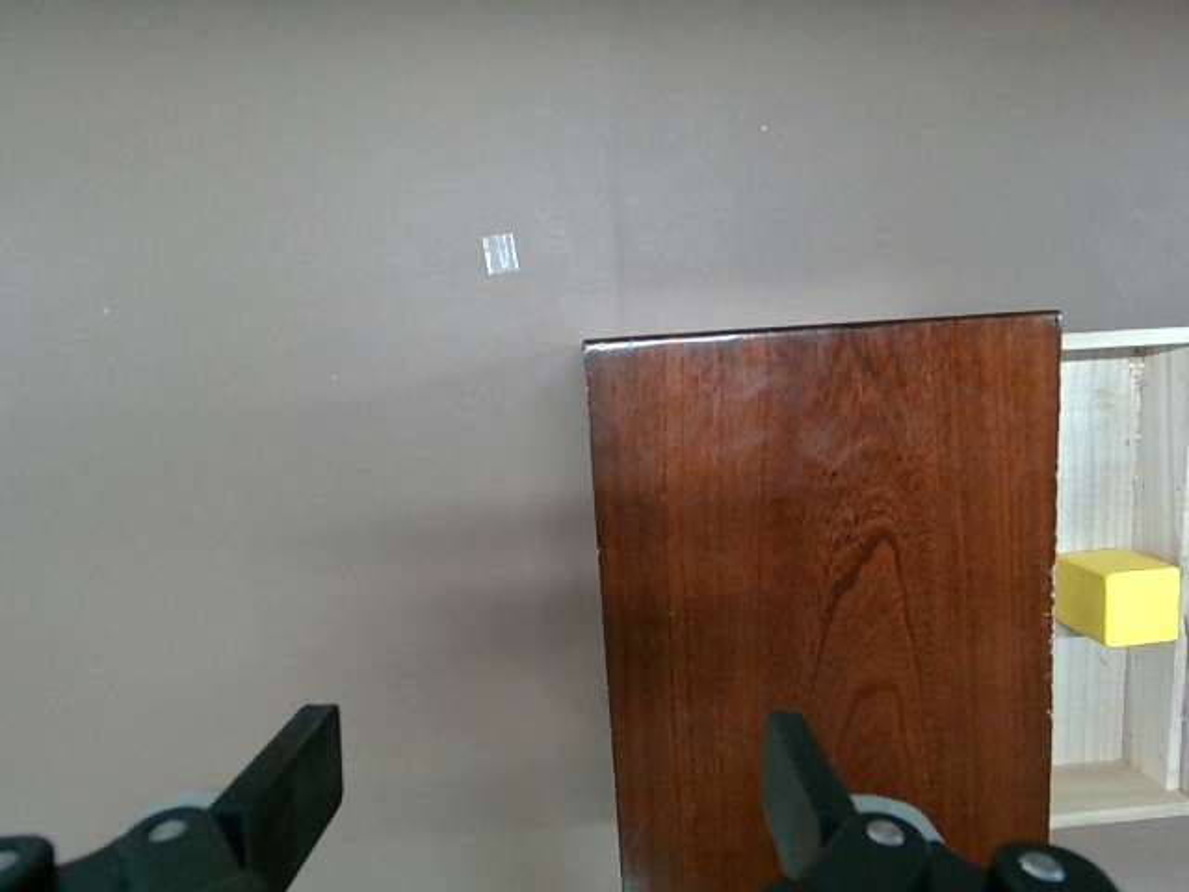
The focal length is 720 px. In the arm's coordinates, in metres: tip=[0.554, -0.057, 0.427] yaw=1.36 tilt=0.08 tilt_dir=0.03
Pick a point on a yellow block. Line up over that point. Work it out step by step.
Yellow block: pixel (1117, 597)
Going straight down, the gripper lands at: (577, 443)
Error right in the image ≈ 0.339 m
Error up in the image ≈ -0.082 m
Image right, in the arm's axes = (cos(yaw), sin(yaw)) = (cos(1.36), sin(1.36)) = (0.209, 0.978)
Image up, in the arm's axes = (-sin(yaw), cos(yaw)) = (-0.978, 0.209)
Move = error right × image right + error up × image up = 0.339 × (0.209, 0.978) + (-0.082) × (-0.978, 0.209) = (0.151, 0.314) m
Goal = tip + move = (0.554, -0.057) + (0.151, 0.314) = (0.705, 0.257) m
Distance to move = √(0.151² + 0.314²) = 0.348 m
Lined up before the move (within 0.02 m)? 0.348 ≥ 0.02, so no
